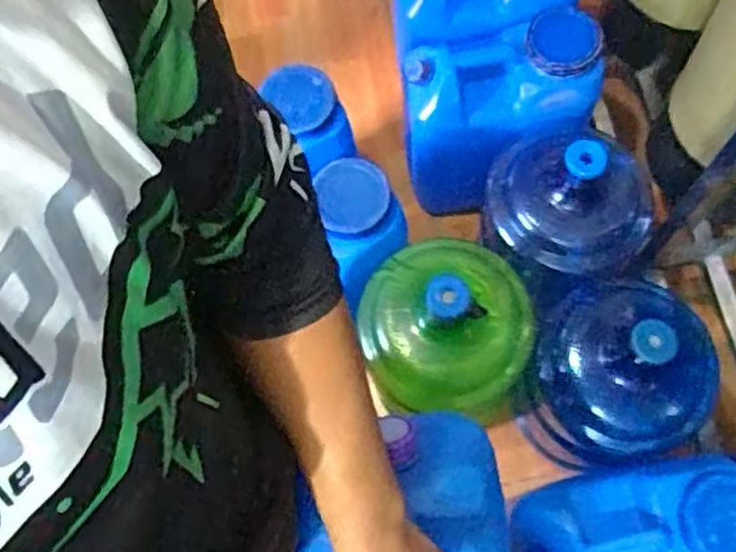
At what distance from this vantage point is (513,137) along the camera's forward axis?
118.2 centimetres

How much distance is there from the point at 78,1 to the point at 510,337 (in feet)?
2.91

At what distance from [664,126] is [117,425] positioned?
4.043 feet

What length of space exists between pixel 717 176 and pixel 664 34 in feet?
1.17

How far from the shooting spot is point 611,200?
1082mm

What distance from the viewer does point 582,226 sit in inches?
41.76

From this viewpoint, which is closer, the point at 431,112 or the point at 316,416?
the point at 316,416

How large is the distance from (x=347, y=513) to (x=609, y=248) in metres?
0.75

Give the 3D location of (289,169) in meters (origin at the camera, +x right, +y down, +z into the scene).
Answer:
(-0.041, -0.056, 0.386)

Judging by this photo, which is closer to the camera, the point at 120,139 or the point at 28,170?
the point at 28,170

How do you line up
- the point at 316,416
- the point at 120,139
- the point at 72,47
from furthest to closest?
the point at 316,416, the point at 120,139, the point at 72,47

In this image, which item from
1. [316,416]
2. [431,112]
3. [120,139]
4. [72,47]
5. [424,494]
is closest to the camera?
[72,47]

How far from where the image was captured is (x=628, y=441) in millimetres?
983

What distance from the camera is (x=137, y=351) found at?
0.27 m

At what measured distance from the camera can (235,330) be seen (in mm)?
424

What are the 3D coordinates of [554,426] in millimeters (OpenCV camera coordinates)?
(281, 226, 1107)

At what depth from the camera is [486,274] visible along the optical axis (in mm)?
1044

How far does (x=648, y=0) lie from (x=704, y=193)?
411 millimetres

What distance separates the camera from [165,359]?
0.29m

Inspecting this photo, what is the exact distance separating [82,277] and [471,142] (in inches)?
40.27

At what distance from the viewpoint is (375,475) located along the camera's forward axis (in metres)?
0.48

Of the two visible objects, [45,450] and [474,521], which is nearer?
[45,450]

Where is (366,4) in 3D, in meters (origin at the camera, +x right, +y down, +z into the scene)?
(-0.004, -0.622, 1.652)
